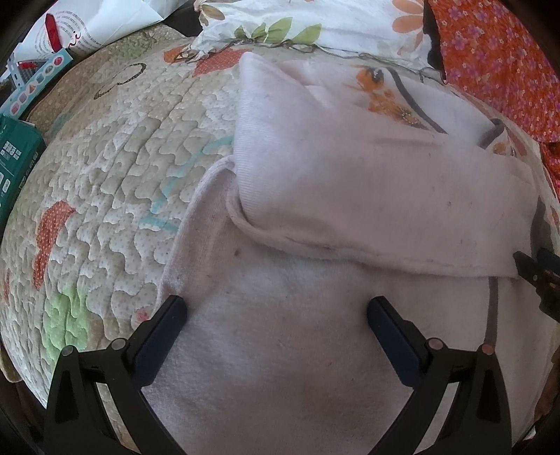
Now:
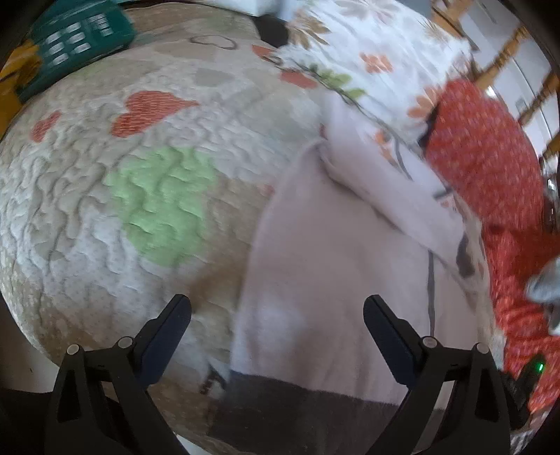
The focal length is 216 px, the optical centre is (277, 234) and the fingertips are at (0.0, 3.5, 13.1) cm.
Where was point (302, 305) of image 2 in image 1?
out of view
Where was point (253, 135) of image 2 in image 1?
[134, 213]
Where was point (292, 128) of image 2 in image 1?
[198, 152]
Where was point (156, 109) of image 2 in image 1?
[51, 236]
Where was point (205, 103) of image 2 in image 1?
[85, 197]
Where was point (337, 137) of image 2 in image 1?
[247, 136]
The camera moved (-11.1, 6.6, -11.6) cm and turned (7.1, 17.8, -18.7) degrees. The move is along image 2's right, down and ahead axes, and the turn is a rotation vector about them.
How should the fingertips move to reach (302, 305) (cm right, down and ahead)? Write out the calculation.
Match in image 1: out of view, so can't triangulate
Depth by eye: about 14.6 cm
Right of the camera: about 1.8 cm
Down from the camera: about 5.0 cm
Offset = (right, down, depth) - fingertips = (1.8, 5.0, 14.6) - (0.0, 3.5, 13.1) = (1.8, 1.5, 1.5) cm
Is that point where the fingertips would close? no
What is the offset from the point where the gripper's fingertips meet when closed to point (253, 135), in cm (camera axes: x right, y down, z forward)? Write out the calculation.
Match in image 1: (134, 213)
Lens distortion: too large to triangulate
Depth by eye: about 21.5 cm
Right of the camera: about -2.6 cm
Down from the camera: about -10.6 cm
Offset = (right, down, depth) - fingertips = (-2.6, -10.6, 21.5) - (0.0, 3.5, 13.1) = (-2.6, -14.1, 8.4) cm
Is that point where the fingertips would close? no
